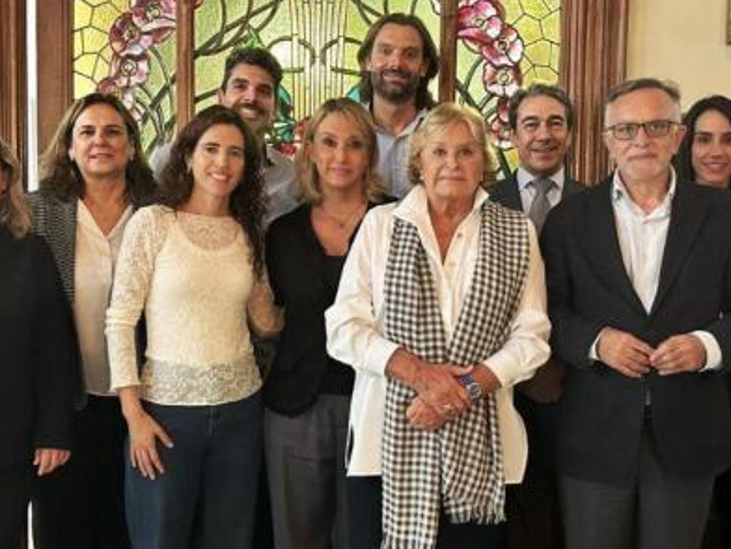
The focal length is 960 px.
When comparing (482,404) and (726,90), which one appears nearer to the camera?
(482,404)

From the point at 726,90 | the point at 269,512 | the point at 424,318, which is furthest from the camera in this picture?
the point at 726,90

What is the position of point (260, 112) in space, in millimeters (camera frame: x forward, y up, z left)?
(2886, 480, 313)

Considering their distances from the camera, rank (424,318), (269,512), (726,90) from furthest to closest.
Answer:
(726,90), (269,512), (424,318)

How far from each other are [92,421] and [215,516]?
44 cm

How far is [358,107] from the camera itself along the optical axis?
2.47m

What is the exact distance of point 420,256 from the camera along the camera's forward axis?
2190 mm

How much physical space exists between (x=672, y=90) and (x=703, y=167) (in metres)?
0.53

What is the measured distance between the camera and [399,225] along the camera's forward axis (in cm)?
222

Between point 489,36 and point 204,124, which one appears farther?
point 489,36

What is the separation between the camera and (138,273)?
7.62 ft

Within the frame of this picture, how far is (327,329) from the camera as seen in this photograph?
2249 mm

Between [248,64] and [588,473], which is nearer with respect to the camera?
[588,473]

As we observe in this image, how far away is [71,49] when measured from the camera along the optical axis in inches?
127

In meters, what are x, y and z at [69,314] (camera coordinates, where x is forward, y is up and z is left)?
(2.46, -0.10, 0.75)

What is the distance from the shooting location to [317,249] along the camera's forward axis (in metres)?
2.41

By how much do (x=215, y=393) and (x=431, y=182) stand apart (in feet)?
2.36

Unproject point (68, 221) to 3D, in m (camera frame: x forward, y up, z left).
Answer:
(2.54, 0.14, 0.77)

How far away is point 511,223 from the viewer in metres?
2.25

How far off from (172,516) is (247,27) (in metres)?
1.70

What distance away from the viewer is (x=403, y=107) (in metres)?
2.88

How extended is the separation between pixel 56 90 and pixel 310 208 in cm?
122

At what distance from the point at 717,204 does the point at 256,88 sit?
138 centimetres
